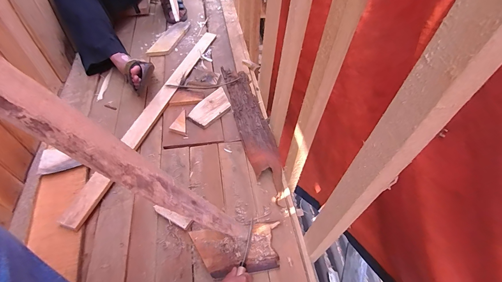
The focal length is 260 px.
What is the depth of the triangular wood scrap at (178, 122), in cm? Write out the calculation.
Edges: (183, 109), (184, 136)
Physical size ~ 8.9 cm
Size in the image = sqrt((184 - 183)**2 + (136 - 109)**2) = 27 px
Depth = focal length * physical size / size in the image = 260 * 8.9 / 27 = 85.7 cm
